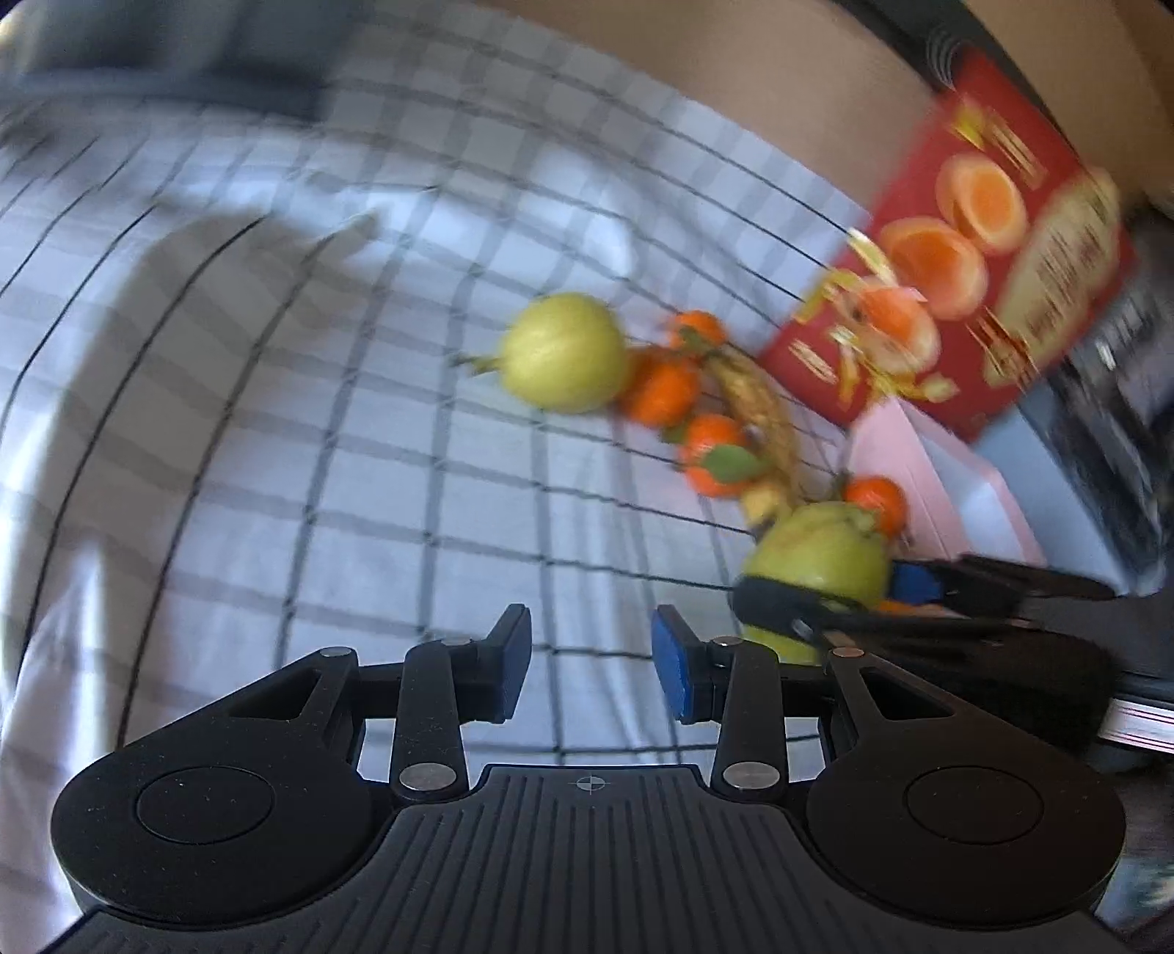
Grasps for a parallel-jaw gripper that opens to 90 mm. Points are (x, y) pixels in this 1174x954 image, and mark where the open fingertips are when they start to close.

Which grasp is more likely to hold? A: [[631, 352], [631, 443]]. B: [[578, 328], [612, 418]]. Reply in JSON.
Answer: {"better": "B", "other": "slips"}

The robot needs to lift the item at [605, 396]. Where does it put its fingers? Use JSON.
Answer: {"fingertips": [[484, 338], [639, 385]]}

